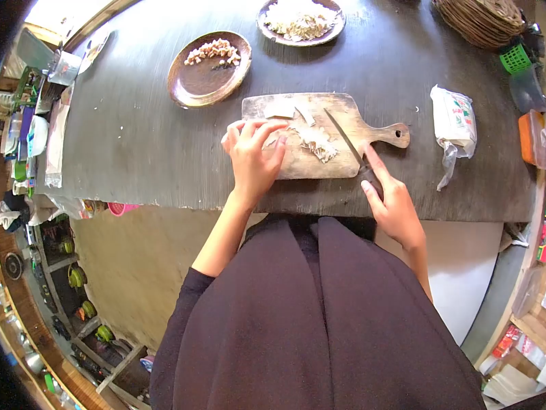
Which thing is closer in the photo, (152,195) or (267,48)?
(267,48)

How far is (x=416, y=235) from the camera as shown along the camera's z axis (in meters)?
0.25

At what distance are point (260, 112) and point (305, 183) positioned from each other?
15.8 centimetres

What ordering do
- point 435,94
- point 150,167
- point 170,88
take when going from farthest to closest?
1. point 150,167
2. point 170,88
3. point 435,94

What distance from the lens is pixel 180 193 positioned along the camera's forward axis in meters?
0.42

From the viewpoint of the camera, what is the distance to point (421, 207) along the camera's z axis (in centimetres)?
35.6

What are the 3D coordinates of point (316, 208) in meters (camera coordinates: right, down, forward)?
(0.081, 0.006, 0.388)

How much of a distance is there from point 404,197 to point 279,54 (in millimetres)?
364

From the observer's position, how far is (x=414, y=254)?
0.828 ft

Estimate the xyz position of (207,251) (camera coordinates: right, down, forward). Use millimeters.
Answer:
(-113, 79, 345)

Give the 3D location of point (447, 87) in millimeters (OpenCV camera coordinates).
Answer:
(385, -270, 296)

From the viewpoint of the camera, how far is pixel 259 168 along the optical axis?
31.3 centimetres

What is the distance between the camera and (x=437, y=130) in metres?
0.32

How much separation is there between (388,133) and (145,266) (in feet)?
6.19

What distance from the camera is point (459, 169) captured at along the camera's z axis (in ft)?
1.08

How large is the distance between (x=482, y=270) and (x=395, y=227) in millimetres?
710

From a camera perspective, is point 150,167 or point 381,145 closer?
point 381,145

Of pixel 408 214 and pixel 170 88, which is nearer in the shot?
pixel 408 214

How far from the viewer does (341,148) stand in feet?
1.15

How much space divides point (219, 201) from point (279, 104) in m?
0.22

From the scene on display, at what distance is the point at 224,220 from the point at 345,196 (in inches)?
8.72

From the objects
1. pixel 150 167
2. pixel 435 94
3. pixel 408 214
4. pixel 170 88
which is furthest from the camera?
pixel 150 167

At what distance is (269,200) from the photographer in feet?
1.32
